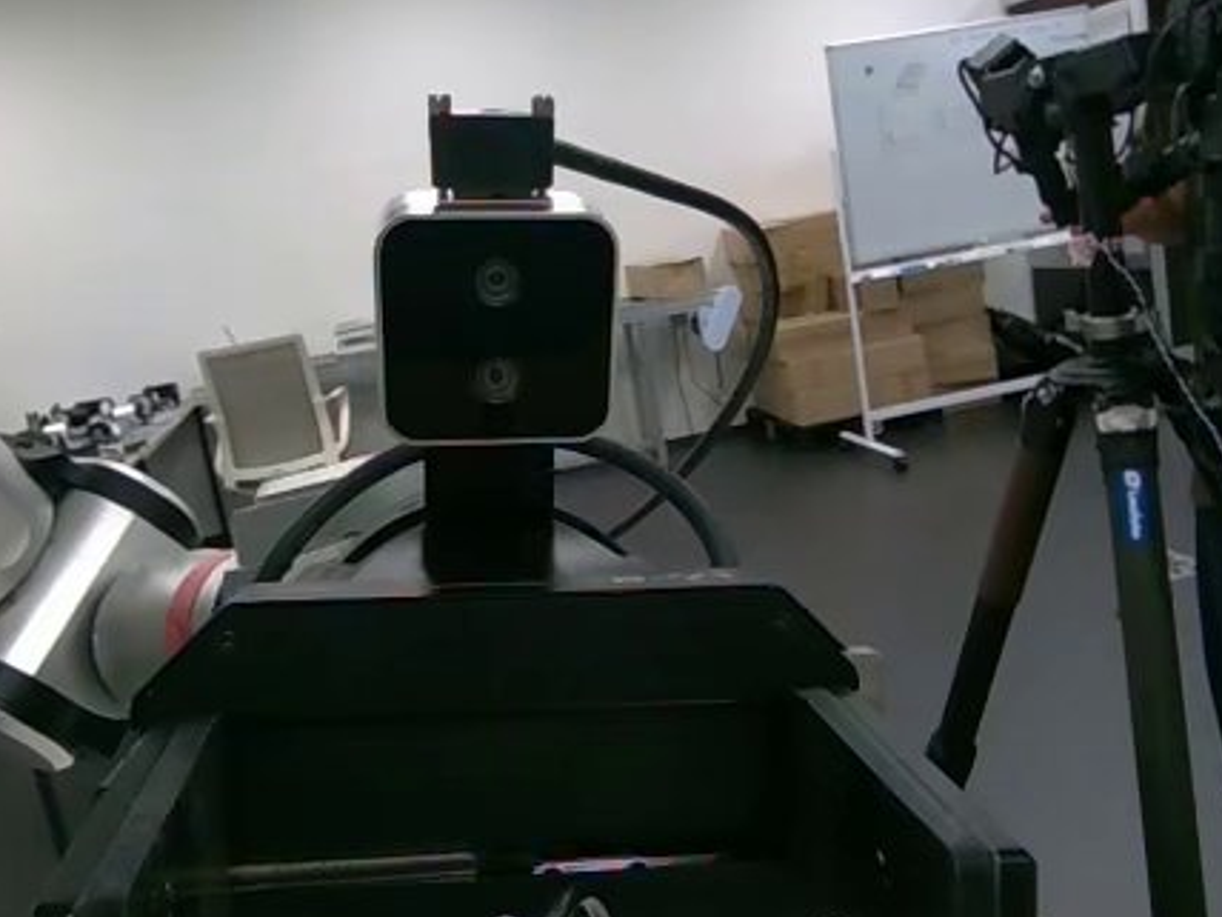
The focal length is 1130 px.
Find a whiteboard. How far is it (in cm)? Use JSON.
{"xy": [912, 155], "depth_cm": 445.6}
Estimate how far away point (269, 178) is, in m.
4.65
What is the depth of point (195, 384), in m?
4.66
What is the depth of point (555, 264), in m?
0.19
